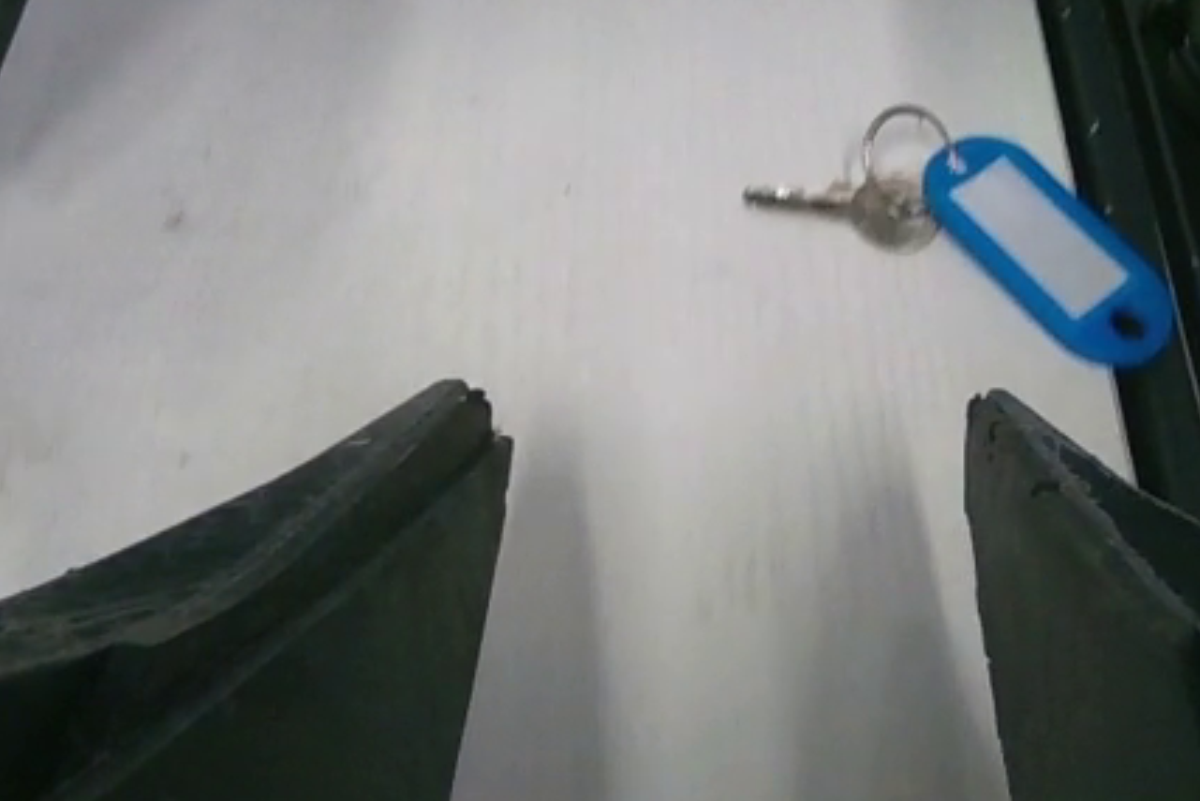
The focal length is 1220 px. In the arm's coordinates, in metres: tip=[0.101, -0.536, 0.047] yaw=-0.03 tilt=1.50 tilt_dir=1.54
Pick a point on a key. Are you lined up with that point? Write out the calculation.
Key: pixel (883, 212)
Where the gripper would land, going straight down: (721, 514)
Offset right in the image ≈ 0.025 m
Offset up in the image ≈ 0.055 m
Image right, in the arm's axes = (cos(yaw), sin(yaw)) = (cos(-0.03), sin(-0.03)) = (1.000, -0.030)
Image up, in the arm's axes = (-sin(yaw), cos(yaw)) = (0.030, 1.000)
Move = offset right × image right + offset up × image up = 0.025 × (1.000, -0.030) + 0.055 × (0.030, 1.000) = (0.027, 0.054) m
New position = tip + move = (0.101, -0.536) + (0.027, 0.054) = (0.128, -0.482) m
Length of the move = √(0.027² + 0.054²) = 0.060 m
Lined up (within 0.02 m)? 0.060 ≥ 0.02, so no
